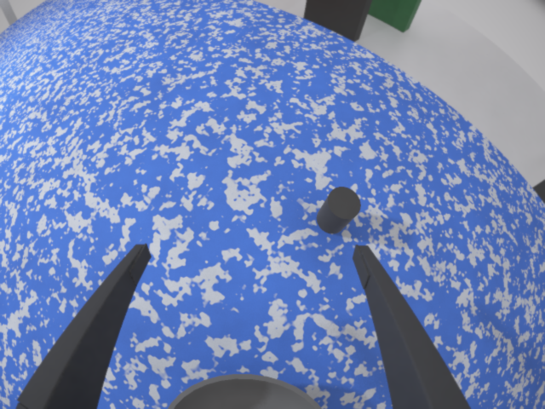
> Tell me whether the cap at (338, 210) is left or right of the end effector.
For the cap at (338, 210), it's right.
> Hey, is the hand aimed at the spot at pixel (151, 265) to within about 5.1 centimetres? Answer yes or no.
no
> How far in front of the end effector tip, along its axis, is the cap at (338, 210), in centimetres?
It's 5.1 centimetres.
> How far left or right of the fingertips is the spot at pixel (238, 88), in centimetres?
2.3 centimetres to the left, approximately.
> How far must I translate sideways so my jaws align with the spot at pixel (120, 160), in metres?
Should be 0.122 metres to the left.
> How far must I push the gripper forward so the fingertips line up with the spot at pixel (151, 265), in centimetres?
3.7 centimetres in the pointing direction.
